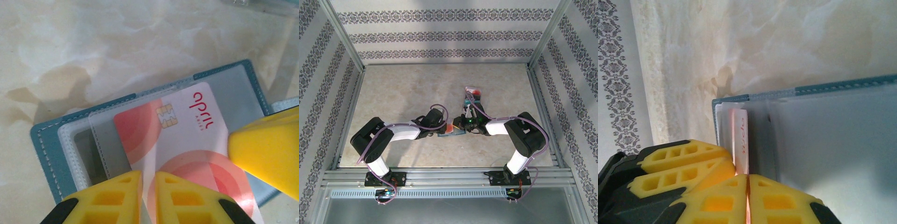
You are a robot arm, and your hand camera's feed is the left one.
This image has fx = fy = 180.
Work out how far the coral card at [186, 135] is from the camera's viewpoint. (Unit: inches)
Approximately 4.0 inches.
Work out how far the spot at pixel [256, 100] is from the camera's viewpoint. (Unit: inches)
Approximately 5.7 inches.
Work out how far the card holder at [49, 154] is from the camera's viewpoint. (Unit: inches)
Approximately 3.4 inches.
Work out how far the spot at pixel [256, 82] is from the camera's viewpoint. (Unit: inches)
Approximately 5.9 inches.
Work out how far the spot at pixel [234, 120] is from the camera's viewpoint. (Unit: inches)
Approximately 5.1 inches.
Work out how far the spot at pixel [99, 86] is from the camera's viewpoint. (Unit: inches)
Approximately 4.1 inches.
